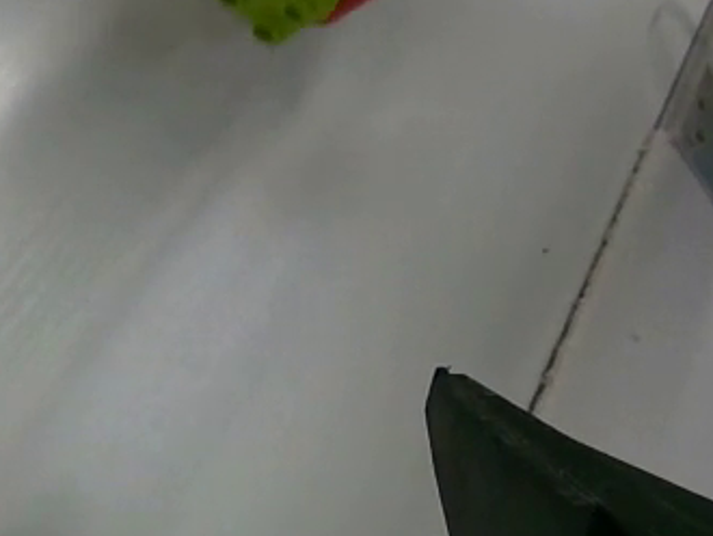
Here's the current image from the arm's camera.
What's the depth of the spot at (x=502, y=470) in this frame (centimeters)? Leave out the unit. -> 11.2
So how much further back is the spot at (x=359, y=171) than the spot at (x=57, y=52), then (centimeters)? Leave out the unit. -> 8.4
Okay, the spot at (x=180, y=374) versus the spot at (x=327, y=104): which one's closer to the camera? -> spot at (x=180, y=374)
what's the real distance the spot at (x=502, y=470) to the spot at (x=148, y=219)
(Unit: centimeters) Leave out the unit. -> 20.2
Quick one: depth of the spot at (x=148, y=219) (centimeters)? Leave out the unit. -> 28.7
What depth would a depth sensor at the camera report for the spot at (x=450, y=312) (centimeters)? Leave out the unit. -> 38.1
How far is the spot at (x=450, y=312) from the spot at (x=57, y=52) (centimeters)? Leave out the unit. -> 19.9
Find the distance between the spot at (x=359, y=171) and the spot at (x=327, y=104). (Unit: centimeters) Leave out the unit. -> 3.1
